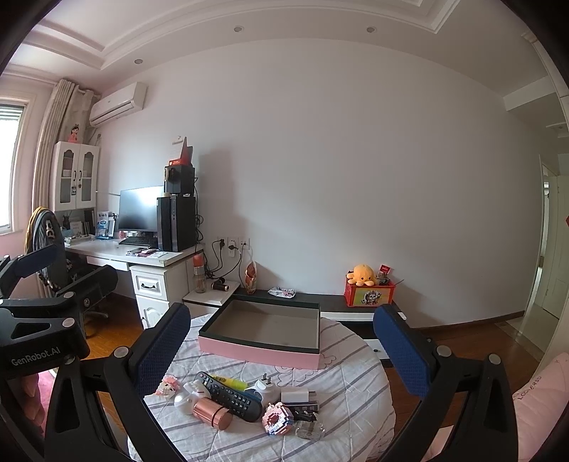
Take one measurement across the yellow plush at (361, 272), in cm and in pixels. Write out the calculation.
Physical size: about 14.4 cm
Edge pixels: (361, 264), (361, 286)
Size in the image = 286 - 264 = 22 px
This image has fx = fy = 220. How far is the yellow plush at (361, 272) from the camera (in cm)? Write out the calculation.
Distance from the camera = focal length * physical size / size in the image = 220 * 14.4 / 22 = 144.0 cm
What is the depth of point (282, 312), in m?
0.660
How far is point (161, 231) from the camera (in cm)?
131.0
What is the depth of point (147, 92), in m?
1.523
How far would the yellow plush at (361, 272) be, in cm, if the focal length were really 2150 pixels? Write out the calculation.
Distance from the camera = focal length * physical size / size in the image = 2150 * 14.4 / 22 = 1407.3 cm
